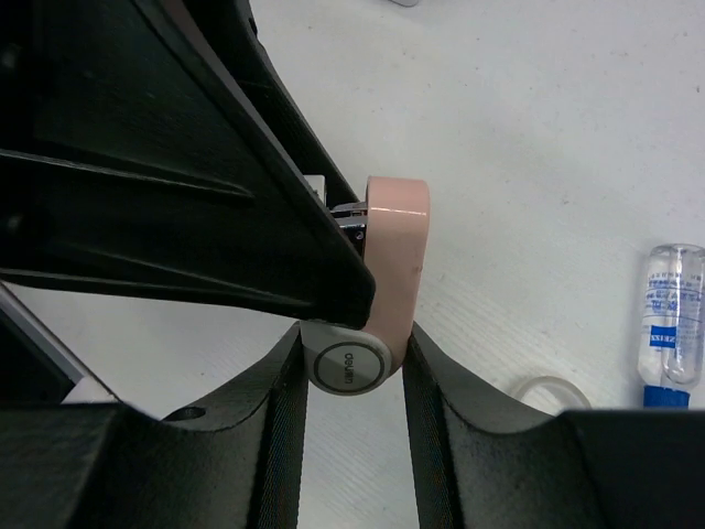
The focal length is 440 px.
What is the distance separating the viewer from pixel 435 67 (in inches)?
13.78

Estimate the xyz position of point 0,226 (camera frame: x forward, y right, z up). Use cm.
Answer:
(7.8, -6.6, 0.8)

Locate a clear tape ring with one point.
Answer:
(551, 388)

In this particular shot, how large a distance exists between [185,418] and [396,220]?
64 mm

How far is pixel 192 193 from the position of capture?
0.084 meters

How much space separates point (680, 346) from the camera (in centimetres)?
25.5

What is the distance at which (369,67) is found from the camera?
0.356 meters

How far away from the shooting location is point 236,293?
0.301ft

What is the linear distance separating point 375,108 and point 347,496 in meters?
0.285

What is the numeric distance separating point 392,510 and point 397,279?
0.221 meters

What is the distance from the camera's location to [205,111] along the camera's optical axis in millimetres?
79

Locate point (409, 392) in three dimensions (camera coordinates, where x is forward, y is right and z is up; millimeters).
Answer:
(125, 14, -35)

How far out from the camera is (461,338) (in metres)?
0.296

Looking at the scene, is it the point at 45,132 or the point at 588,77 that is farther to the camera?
the point at 588,77

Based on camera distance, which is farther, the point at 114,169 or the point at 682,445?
the point at 114,169

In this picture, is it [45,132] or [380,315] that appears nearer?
[45,132]

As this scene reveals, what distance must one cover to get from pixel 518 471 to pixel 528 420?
2.4 cm

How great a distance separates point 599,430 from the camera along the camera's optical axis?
0.108 ft
